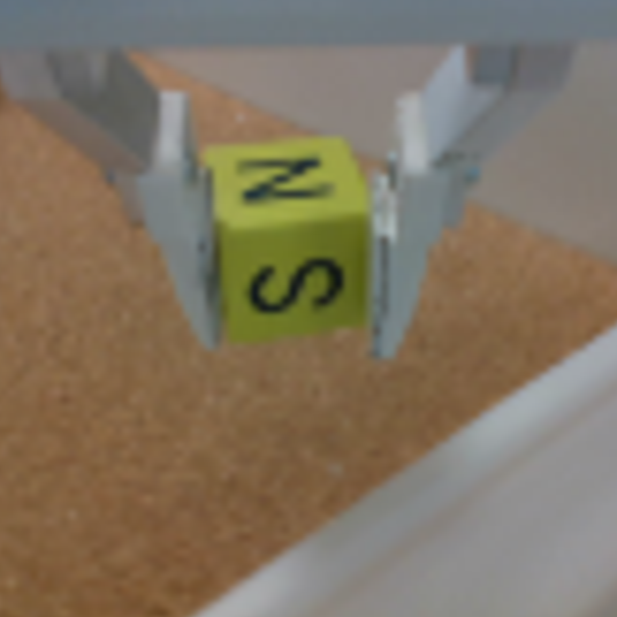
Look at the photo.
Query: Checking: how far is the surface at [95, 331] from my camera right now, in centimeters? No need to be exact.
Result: The depth is 40 cm.
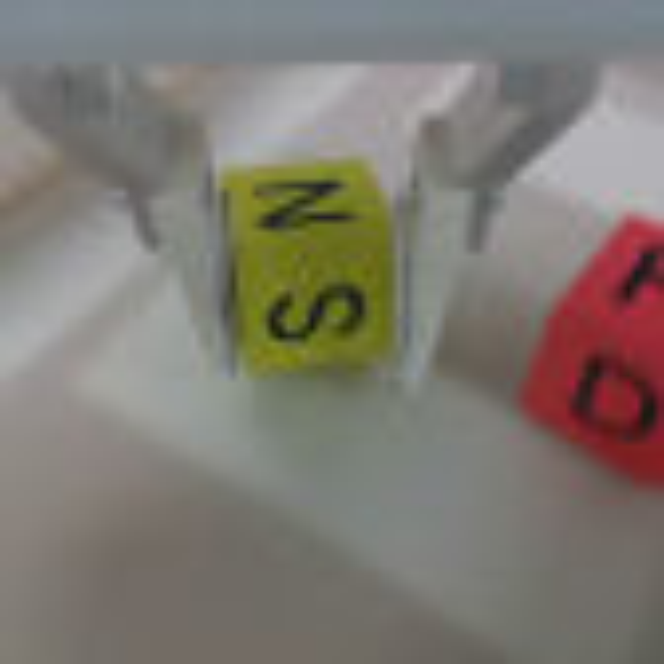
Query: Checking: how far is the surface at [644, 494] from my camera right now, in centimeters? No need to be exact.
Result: The depth is 18 cm.
